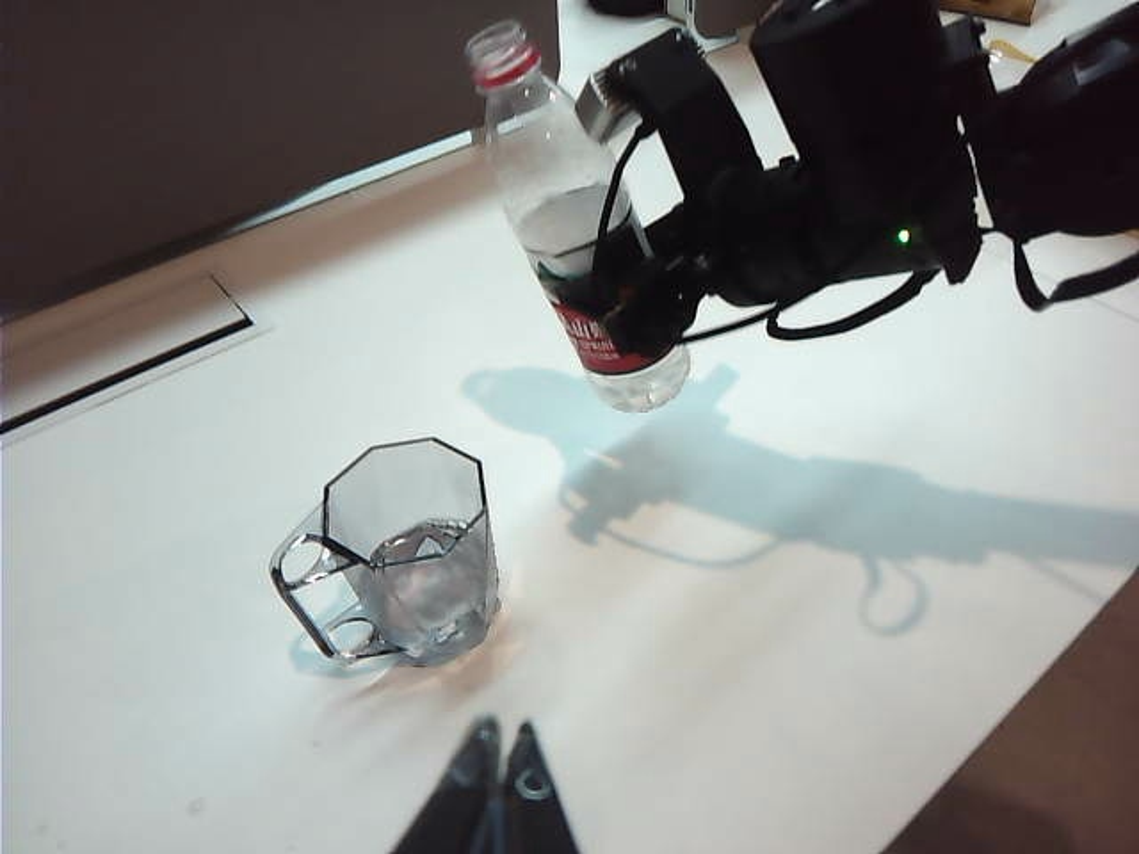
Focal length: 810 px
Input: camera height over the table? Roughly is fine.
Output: roughly 40 cm
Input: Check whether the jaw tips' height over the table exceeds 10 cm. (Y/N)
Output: Y
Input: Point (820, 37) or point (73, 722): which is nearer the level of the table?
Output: point (73, 722)
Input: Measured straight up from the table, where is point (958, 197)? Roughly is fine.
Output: roughly 23 cm
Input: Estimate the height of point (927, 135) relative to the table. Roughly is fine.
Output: roughly 26 cm
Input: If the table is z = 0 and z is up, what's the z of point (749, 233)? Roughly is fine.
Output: roughly 20 cm
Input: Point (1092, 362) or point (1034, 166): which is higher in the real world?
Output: point (1034, 166)
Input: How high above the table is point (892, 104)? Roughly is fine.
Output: roughly 27 cm
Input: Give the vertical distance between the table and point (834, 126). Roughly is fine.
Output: roughly 26 cm
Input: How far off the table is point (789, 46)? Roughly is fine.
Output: roughly 29 cm
